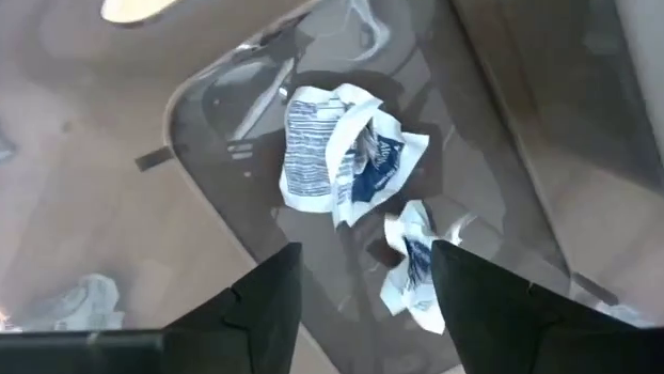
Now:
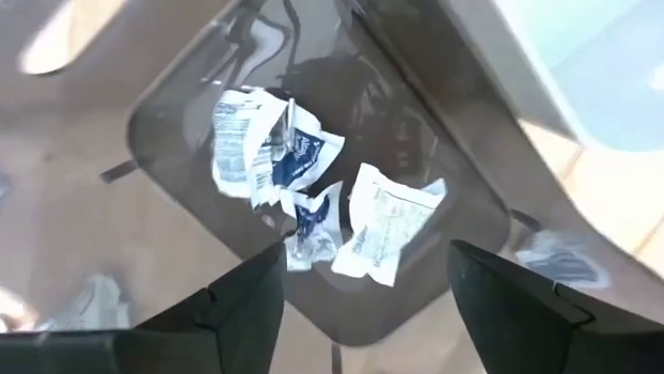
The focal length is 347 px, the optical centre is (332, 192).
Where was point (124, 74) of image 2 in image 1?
[182, 47]
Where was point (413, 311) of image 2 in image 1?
[445, 367]
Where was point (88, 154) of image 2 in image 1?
[117, 132]
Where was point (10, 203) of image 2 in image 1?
[9, 173]
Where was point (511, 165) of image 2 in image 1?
[586, 224]
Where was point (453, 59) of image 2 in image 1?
[552, 100]
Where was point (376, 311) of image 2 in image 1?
[405, 361]
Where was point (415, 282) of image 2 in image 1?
hidden
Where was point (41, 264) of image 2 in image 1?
[29, 251]
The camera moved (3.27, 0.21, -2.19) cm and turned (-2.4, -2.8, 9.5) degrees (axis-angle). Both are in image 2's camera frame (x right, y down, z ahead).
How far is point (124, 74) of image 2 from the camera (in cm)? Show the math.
Match in image 1: (182, 47)
Lens distortion: small
With the camera's turn undone = (182, 47) rotated by (2.4, 2.8, -9.5) degrees = (177, 58)
Shift in x = 177 - 124 = 53 px
Pixels from centre = 177 - 332 = -155 px
Depth = (focal length * move right - pixels from centre * move ahead) / shift = (347 * 3.27 - (-155) * (-2.19)) / 53 = (1134.69 - 339.45) / 53 = 795.24 / 53 = 15.0 cm
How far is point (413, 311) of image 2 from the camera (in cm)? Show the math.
Match in image 1: (445, 367)
Lens distortion: small
With the camera's turn undone = (445, 367) rotated by (2.4, 2.8, -9.5) degrees = (488, 330)
Shift in x = 488 - 413 = 75 px
Pixels from centre = 488 - 332 = 156 px
Depth = (focal length * move right - pixels from centre * move ahead) / shift = (347 * 3.27 - 156 * (-2.19)) / 75 = (1134.69 - (-341.64)) / 75 = 1476.33 / 75 = 19.7 cm
